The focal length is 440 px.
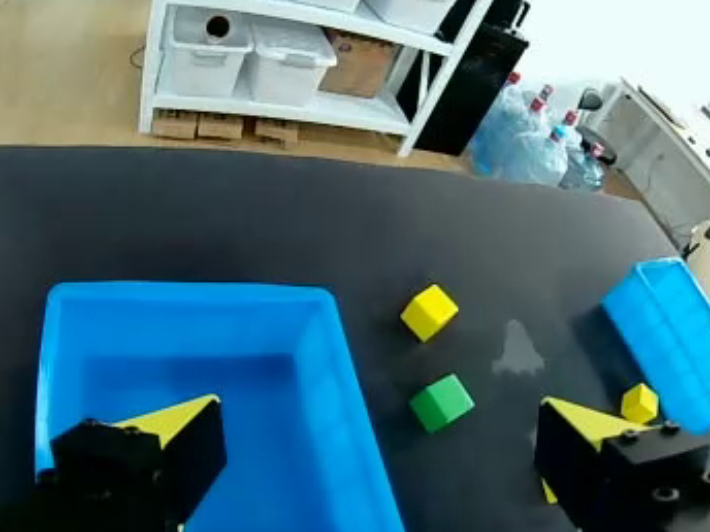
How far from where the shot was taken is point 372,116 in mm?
1699

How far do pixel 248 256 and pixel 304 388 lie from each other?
0.123m

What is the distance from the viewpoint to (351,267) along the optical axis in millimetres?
381

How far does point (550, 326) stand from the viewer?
428 mm

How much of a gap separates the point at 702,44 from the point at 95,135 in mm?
3982

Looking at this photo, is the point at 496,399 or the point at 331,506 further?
the point at 496,399

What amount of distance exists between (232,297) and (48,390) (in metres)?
0.116

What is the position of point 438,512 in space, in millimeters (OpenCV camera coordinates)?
(56, 174, 266)

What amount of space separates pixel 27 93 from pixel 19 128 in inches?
9.42

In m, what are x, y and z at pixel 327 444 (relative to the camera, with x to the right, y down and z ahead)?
(-0.018, 0.111, 0.254)

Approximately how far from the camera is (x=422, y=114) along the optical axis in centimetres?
172.3

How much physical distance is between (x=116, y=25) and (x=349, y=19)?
1.443 meters

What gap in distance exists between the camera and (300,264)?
363 mm

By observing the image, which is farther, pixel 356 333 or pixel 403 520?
pixel 356 333

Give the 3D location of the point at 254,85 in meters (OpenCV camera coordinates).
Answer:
(-0.367, -0.644, 1.440)

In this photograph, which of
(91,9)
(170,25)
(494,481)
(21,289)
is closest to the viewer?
(21,289)

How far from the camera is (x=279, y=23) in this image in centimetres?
144.9

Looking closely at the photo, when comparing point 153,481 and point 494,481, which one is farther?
point 494,481

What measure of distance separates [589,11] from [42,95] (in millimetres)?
2912

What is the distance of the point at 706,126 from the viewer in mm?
2652

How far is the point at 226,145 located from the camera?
153.5cm

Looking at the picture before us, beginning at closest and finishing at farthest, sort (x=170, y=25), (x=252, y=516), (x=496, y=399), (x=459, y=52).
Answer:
(x=252, y=516), (x=496, y=399), (x=170, y=25), (x=459, y=52)

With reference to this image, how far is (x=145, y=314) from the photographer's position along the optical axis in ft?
0.747
